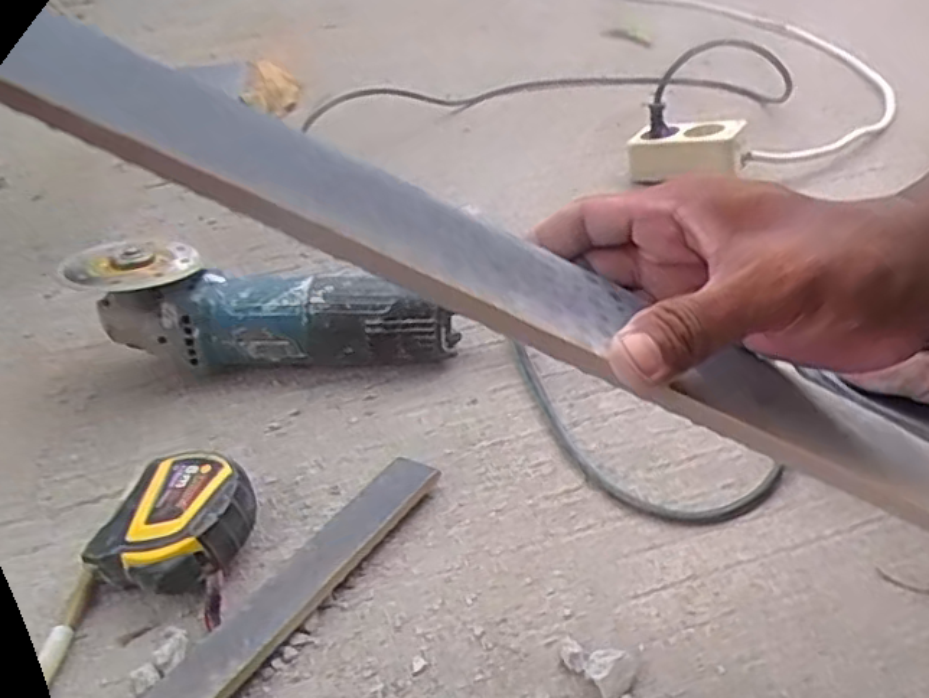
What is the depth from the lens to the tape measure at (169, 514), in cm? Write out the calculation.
Edge pixels: (222, 454), (121, 588)
Real size parallel to the image plane ≈ 9.1 cm
Size in the image = sqrt((222 - 121)^2 + (588 - 454)^2) = 168 px
Focal length ≈ 810 px
Distance from the camera = focal length * real size / size in the image = 810 * 9.1 / 168 = 43.9 cm
